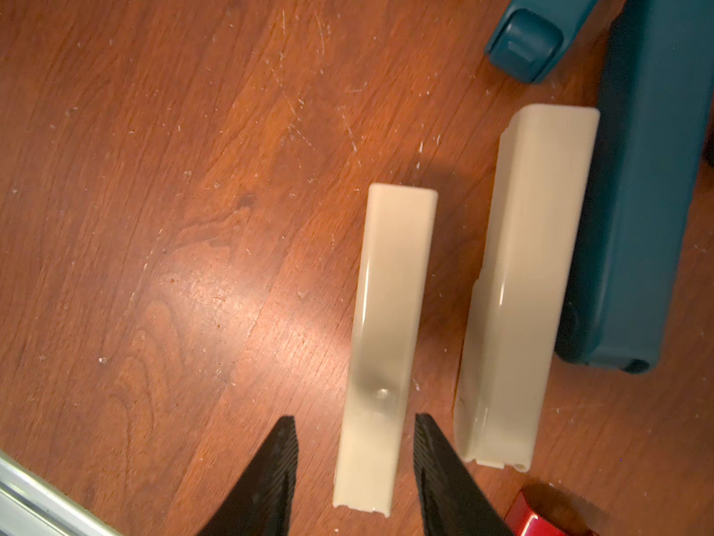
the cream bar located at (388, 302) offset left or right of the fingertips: 1 centimetre to the right.
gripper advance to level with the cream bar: 4 centimetres.
